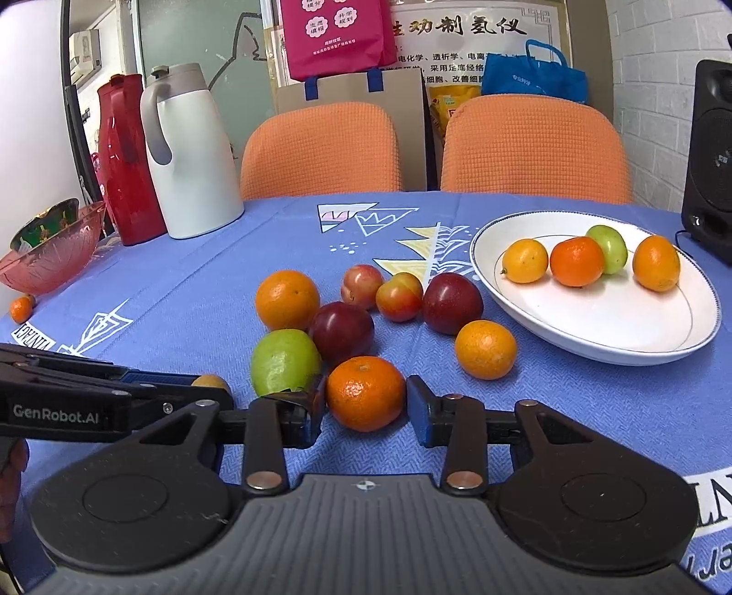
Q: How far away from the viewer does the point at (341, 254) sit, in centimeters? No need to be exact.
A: 33
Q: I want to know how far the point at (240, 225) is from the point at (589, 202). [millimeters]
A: 492
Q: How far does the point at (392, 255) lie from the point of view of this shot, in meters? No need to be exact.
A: 0.31
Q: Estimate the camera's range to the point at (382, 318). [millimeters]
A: 235
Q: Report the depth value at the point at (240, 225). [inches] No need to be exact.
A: 17
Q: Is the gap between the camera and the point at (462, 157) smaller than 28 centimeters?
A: no
